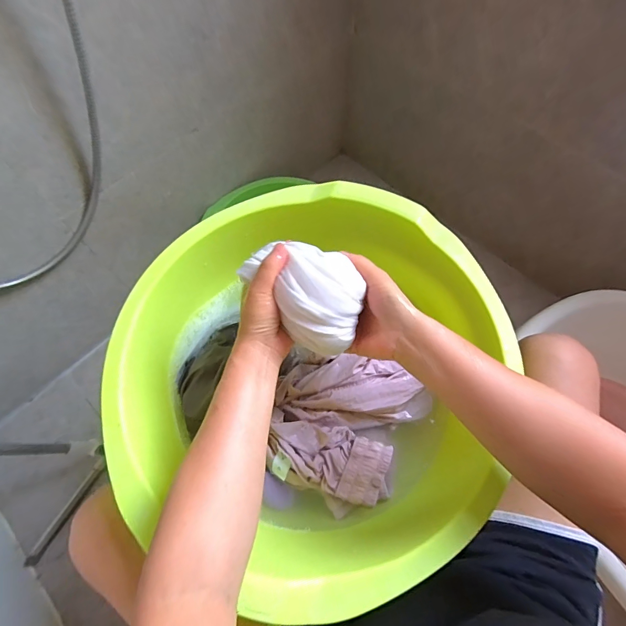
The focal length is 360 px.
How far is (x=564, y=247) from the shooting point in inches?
32.86

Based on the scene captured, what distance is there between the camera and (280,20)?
0.700m

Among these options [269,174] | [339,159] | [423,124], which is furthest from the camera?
[339,159]

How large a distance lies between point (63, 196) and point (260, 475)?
0.594 m

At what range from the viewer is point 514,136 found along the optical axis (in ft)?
2.408

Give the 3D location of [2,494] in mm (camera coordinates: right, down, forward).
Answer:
(-672, 393, 773)

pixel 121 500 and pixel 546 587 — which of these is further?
pixel 546 587

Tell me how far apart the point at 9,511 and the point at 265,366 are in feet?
2.665

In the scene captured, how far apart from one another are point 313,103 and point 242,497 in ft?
3.100

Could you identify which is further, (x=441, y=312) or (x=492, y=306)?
(x=441, y=312)

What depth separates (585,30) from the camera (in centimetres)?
55.1

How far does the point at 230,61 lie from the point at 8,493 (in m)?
1.008

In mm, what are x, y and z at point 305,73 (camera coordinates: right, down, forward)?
(-17, -566, 843)

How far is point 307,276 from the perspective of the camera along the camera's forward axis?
1.103 ft

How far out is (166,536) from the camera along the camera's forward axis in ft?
0.840

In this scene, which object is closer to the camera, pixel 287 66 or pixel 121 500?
pixel 121 500

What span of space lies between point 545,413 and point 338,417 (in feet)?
0.786

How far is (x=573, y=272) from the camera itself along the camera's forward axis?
0.886 metres

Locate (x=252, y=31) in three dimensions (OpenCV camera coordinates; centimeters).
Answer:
(-11.2, -52.5, 66.5)

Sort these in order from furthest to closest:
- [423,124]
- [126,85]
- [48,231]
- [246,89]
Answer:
[423,124] > [246,89] > [48,231] > [126,85]

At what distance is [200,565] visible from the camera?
24.8 cm

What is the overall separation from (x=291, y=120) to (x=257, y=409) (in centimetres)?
81.9

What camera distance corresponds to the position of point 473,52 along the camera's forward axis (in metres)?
0.690
